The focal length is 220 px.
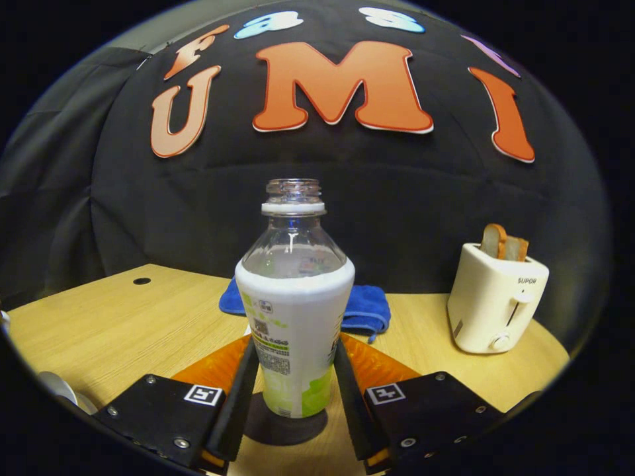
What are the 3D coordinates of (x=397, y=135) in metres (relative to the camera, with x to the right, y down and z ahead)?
(0.140, -0.195, 0.304)

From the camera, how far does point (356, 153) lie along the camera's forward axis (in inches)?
12.87

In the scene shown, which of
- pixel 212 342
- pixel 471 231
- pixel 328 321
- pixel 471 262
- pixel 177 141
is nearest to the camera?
pixel 328 321

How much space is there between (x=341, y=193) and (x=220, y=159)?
0.254 metres

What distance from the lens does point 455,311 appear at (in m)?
0.286

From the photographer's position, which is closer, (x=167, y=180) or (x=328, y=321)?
(x=328, y=321)

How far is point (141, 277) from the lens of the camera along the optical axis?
1.319ft

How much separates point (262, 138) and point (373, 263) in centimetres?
33.2

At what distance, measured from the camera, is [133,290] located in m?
0.331

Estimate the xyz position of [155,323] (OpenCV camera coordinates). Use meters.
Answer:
(-0.254, 0.156, 0.241)

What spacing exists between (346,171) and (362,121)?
0.107m

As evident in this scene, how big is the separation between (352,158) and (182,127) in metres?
0.412

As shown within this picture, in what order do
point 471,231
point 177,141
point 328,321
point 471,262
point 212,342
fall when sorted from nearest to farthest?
point 328,321 < point 212,342 < point 471,262 < point 471,231 < point 177,141

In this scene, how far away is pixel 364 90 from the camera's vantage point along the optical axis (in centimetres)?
28.6

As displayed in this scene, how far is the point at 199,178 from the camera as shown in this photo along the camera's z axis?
0.395m

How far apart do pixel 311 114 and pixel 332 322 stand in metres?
0.369

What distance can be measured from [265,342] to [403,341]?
0.255 m

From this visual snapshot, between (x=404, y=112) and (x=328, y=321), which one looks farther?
(x=404, y=112)

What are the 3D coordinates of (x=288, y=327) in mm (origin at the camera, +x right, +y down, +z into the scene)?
(-12, 45, 86)

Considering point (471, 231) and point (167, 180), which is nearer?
point (471, 231)

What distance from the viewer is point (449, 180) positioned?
309 mm

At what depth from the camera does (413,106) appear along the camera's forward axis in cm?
27.8

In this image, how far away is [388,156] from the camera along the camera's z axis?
1.047ft
